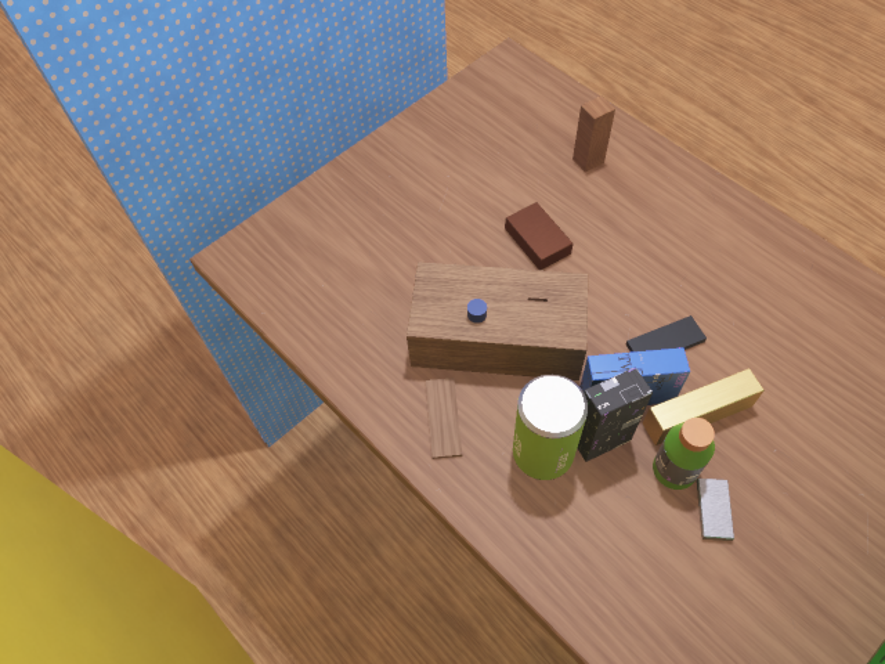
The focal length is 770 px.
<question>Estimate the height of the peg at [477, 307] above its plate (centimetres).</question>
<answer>1.6cm</answer>
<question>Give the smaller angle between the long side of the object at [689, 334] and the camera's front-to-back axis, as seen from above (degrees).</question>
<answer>71°</answer>
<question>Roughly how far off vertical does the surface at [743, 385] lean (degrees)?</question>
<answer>90°</answer>
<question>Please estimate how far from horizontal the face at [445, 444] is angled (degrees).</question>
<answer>0°</answer>
